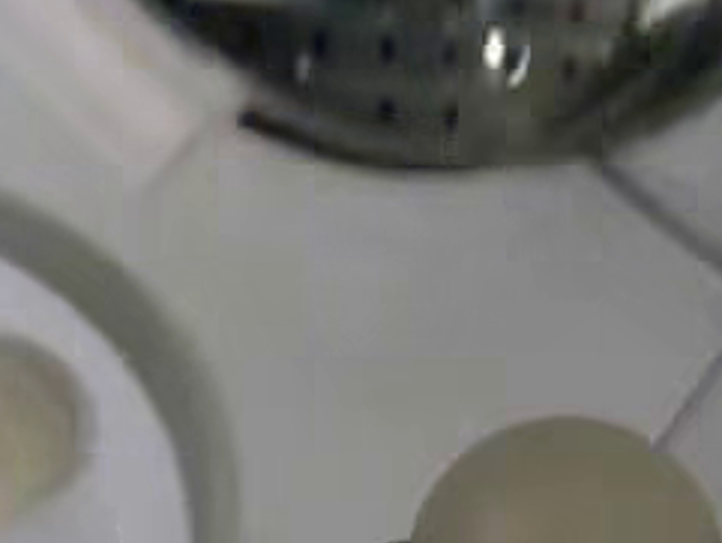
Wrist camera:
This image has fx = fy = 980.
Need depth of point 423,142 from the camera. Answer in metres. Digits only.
0.402
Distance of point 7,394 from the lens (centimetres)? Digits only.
50.2
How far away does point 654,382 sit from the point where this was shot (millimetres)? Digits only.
592
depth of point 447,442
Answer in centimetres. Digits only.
56.5
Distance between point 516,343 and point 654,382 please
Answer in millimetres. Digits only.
99
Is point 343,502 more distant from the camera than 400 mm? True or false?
true
